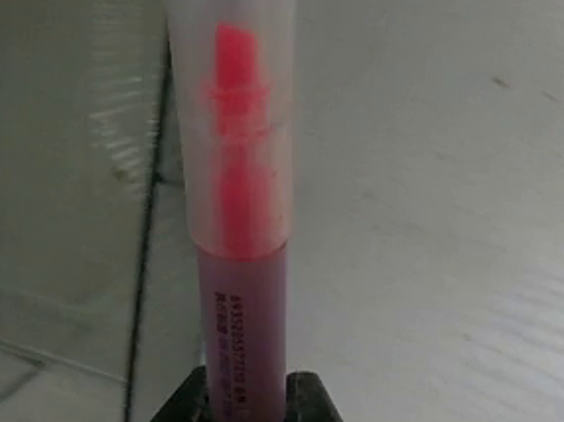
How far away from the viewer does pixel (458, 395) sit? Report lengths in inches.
8.4 inches
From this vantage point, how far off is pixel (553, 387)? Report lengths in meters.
0.204 meters
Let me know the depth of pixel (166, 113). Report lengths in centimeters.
21.8 centimeters
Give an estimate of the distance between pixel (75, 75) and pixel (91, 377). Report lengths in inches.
3.7 inches
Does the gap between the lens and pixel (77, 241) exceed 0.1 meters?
yep
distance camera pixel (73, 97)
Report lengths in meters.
0.225 meters
